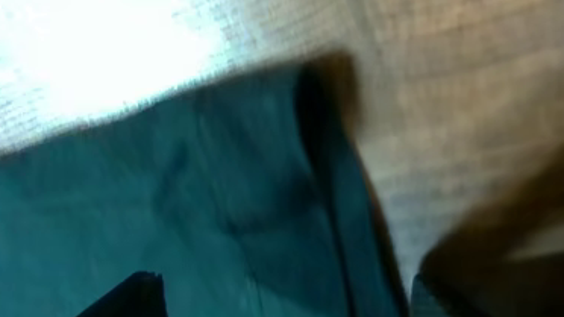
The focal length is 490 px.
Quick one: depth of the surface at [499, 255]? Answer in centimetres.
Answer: ~9.1 cm
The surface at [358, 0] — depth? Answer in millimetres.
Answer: ~81 mm
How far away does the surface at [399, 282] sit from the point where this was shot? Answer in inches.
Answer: ~4.0 in
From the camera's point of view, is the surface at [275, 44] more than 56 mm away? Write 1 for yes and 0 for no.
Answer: 1
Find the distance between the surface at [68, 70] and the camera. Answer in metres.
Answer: ~0.109 m
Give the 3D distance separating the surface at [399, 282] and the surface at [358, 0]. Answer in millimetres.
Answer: ~56 mm
